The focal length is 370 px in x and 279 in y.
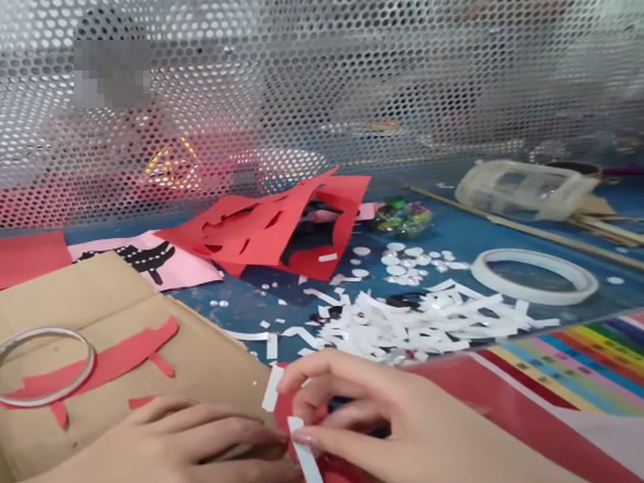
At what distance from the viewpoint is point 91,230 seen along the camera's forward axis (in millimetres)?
435

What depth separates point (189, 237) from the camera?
437 mm

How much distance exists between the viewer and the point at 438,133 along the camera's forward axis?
800mm

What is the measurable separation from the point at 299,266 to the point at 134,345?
0.209 meters

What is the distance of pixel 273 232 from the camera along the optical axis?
1.225ft

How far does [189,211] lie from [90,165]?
183 millimetres

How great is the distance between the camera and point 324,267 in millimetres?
415

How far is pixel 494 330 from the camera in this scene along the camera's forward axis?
37.8 centimetres

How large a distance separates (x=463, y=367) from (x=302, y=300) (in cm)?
13.3

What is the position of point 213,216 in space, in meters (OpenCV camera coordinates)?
(-0.138, -0.045, 0.485)

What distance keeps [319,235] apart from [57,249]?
330 millimetres

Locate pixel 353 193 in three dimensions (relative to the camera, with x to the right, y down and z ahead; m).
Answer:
(0.027, -0.064, 0.421)

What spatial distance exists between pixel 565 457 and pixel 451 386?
0.063 meters

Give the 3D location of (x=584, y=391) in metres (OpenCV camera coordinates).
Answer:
(0.163, 0.135, 0.329)

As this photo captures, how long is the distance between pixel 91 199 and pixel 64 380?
0.368 m

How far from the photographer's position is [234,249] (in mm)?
393

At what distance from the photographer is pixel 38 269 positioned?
341mm

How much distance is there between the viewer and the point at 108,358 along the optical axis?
24.8 cm
